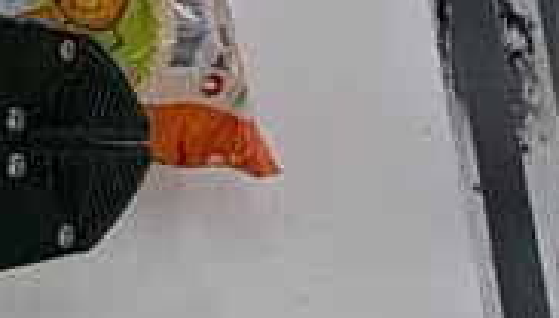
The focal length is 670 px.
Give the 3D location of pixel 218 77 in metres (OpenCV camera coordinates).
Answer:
(-0.026, -0.036, 0.300)

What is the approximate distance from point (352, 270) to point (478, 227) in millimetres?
1658

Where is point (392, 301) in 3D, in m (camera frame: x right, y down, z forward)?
(0.079, 0.098, 0.454)

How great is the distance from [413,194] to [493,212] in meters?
1.692

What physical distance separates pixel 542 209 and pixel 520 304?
0.409m

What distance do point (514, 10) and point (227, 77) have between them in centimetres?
242.7

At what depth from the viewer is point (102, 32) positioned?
10.24 inches

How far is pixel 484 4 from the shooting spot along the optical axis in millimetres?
2304

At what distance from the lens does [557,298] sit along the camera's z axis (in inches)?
89.28

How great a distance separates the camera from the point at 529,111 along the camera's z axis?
239.7 cm

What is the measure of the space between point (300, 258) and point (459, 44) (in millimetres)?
1876

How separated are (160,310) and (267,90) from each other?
148 millimetres

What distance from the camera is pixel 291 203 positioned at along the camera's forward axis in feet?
1.331

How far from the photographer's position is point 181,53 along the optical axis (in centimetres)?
28.5

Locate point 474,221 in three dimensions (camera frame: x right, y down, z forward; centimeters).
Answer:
(60.2, 19.2, 198.5)

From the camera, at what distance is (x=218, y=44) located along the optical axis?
0.966 feet

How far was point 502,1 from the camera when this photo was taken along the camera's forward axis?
2.417 metres

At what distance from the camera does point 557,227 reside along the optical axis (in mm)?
2376
